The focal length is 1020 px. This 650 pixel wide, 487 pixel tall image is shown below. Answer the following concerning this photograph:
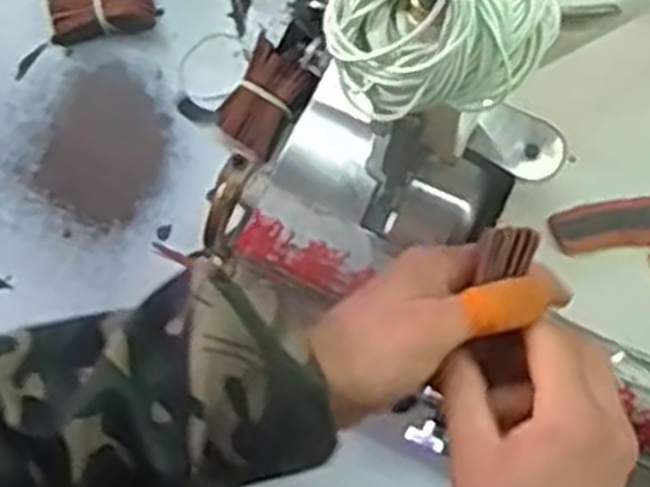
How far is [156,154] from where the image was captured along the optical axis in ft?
2.275

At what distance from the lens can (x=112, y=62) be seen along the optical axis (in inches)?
27.85

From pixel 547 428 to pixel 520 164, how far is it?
17.3 centimetres

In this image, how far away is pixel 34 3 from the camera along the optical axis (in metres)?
0.718

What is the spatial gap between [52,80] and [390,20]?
40.8 cm

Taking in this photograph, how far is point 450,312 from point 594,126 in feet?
0.546

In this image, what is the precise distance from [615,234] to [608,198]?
0.064 ft

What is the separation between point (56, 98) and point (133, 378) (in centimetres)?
33.5

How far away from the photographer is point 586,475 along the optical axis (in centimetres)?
39.3

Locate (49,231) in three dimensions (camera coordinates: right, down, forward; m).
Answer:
(-0.176, -0.009, 0.691)

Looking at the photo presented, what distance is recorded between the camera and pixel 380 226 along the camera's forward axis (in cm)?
53.3

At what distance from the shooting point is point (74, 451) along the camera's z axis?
411mm

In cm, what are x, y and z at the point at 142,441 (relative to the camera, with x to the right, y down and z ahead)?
(-7.0, 7.6, 41.7)

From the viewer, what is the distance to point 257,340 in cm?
41.4

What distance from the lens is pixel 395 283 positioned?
447 mm

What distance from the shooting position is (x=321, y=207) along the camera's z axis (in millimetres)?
538

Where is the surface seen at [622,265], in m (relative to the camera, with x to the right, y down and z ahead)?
(0.154, 0.012, 0.516)
